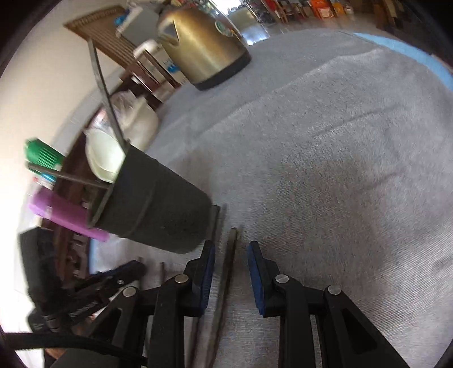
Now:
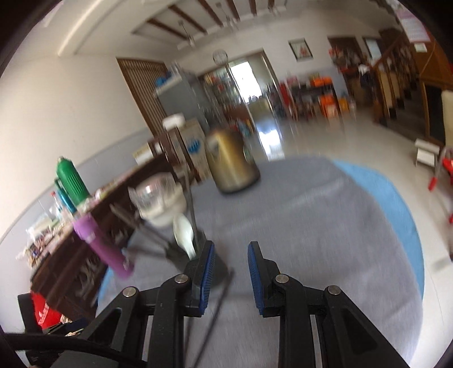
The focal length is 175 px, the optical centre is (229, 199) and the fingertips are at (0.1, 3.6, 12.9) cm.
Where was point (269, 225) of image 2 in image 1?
[278, 106]
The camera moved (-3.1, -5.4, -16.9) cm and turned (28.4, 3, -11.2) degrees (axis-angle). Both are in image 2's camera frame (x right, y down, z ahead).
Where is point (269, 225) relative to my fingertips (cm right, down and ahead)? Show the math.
Match in image 1: (278, 106)
Lens distortion: too large to triangulate
Estimated depth ≈ 37.4 cm
Right of the camera ≈ 9.0 cm
Down from the camera ≈ 5.8 cm
Offset = (right, down, depth) - fingertips = (9.0, 5.8, 37.4) - (0.1, 3.6, 12.9) = (8.9, 2.2, 24.5) cm
Would closing now pinch that exact spot? no
